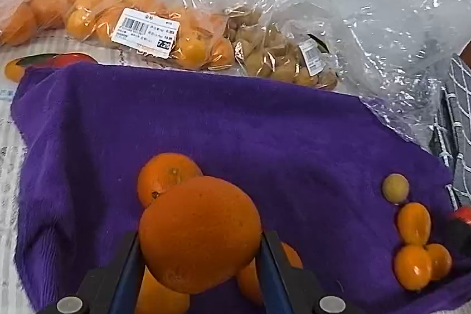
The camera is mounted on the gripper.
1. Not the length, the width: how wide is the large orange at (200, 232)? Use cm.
Around 4.0 cm across.
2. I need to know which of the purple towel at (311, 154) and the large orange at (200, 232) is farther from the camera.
The purple towel is further.
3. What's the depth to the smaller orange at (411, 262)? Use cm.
21.4 cm.
